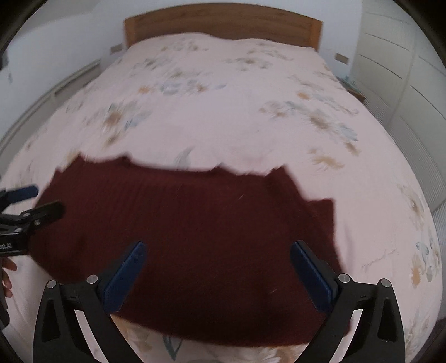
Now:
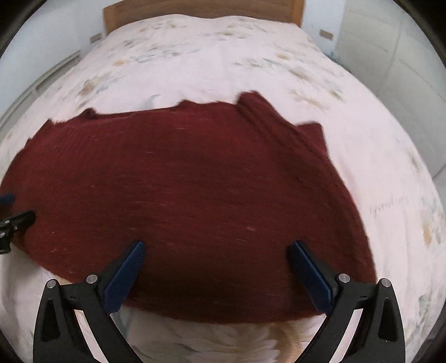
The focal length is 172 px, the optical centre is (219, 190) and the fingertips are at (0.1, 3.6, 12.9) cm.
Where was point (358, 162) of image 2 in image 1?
[359, 226]
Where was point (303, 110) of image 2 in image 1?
[320, 176]
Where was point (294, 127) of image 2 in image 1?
[310, 206]
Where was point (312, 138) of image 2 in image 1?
[324, 220]
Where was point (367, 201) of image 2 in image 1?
[360, 261]
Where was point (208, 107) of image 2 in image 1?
[240, 178]
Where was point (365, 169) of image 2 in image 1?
[363, 232]
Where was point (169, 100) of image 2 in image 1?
[203, 157]
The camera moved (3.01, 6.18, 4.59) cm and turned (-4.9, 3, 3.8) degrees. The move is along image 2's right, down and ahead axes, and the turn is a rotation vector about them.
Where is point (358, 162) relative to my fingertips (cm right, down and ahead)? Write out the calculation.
Same point in image 1: (359, 226)
Lens distortion: too large to triangulate
Estimated depth ≈ 17.8 cm
Right of the camera ≈ 19.3 cm
Down from the camera ≈ -3.9 cm
From the fingertips = (right, down, depth) - fingertips = (19.3, -3.9, 17.8) - (0.1, 3.6, 12.9) = (19.2, -7.5, 4.9) cm
Between the fingers? no
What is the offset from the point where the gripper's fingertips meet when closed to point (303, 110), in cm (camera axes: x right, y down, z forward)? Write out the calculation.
Same point in image 1: (320, 176)
Lens distortion: too large to triangulate
Estimated depth ≈ 22.6 cm
Right of the camera ≈ 13.1 cm
Down from the camera ≈ -12.6 cm
From the fingertips = (right, down, depth) - fingertips = (13.1, -12.6, 22.6) - (0.1, 3.6, 12.9) = (13.0, -16.2, 9.7) cm
Between the fingers? no
